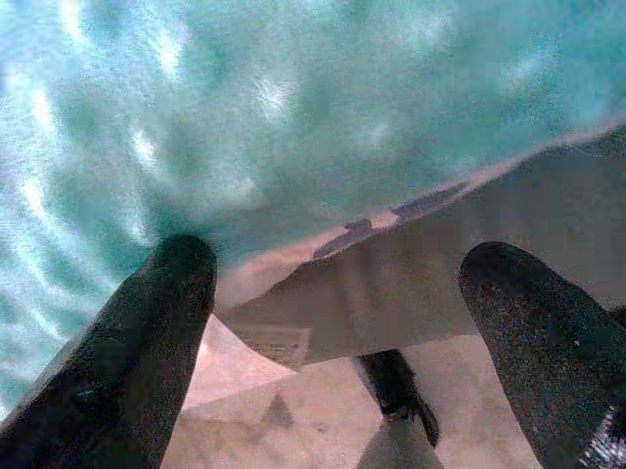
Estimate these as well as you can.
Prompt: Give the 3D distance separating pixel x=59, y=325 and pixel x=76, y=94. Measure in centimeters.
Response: Somewhere around 6 cm.

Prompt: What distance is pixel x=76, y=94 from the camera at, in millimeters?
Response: Around 73 mm.

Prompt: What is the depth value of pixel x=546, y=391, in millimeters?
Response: 71 mm.

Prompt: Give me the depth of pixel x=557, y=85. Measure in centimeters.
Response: Roughly 7 cm.

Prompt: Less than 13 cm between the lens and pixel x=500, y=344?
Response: yes

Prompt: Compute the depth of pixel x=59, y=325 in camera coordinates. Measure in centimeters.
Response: That's 11 cm.

